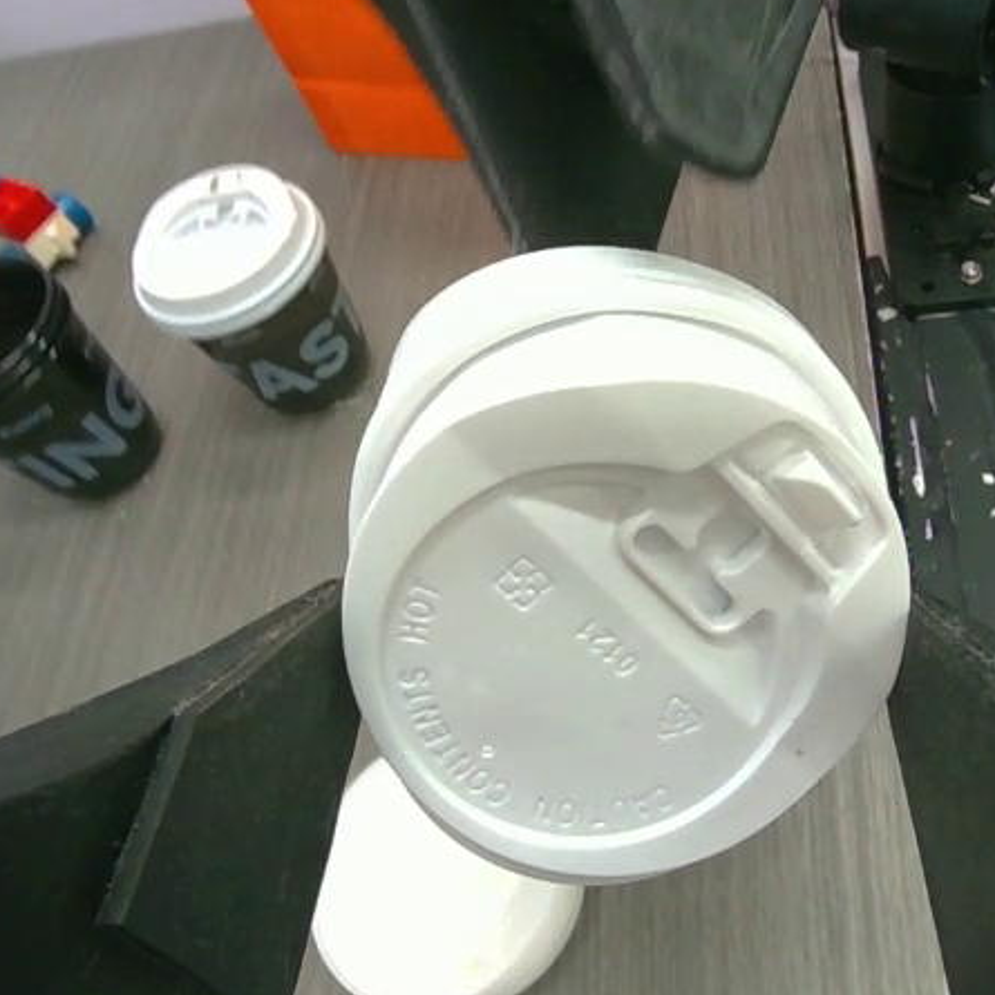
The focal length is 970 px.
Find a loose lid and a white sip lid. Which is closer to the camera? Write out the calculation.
Loose lid: pixel (439, 931), depth ≈ 32.5 cm
White sip lid: pixel (633, 620), depth ≈ 12.3 cm
Depths: 12.3 < 32.5
Closer: white sip lid
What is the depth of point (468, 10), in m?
0.150
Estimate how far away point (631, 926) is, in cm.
34.6
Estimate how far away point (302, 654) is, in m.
0.120
